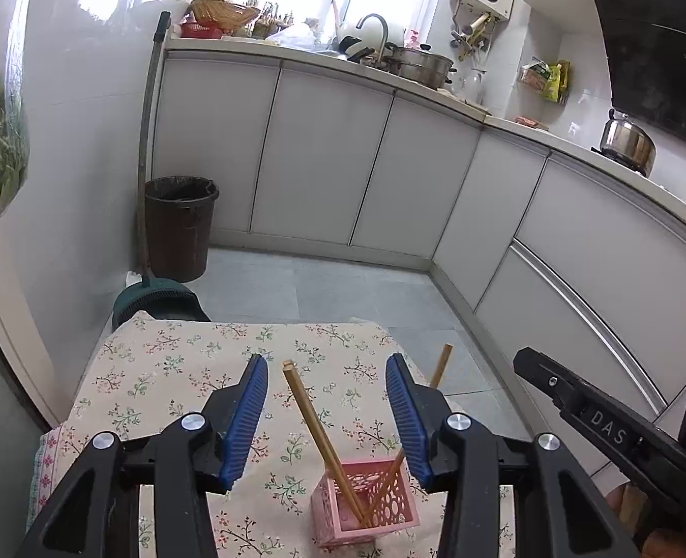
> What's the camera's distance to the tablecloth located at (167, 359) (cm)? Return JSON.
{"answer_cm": 38.4}
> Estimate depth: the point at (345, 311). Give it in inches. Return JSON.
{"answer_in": 41.7}
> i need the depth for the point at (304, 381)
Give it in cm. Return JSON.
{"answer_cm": 43.3}
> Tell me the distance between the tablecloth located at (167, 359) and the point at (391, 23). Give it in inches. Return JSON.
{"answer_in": 62.1}
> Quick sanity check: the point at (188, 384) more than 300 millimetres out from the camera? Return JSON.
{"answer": true}
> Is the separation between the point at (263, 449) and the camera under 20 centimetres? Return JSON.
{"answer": false}
